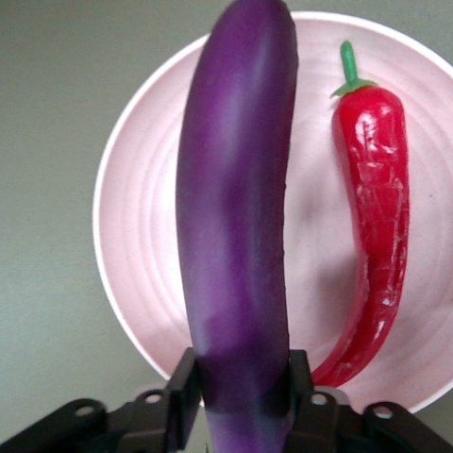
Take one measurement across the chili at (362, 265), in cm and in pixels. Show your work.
Actual size ≈ 13.1 cm
Opposite edges: (355, 375), (376, 84)
Apparent size = √((376 − 355)² + (375 − 84)²) = 292 px
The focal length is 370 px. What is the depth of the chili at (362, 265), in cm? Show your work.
Depth = focal length × actual size ÷ apparent size = 370 × 13.1 ÷ 292 = 16.6 cm
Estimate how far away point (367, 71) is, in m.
0.158
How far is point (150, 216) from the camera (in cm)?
19.2
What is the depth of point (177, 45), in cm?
18.4
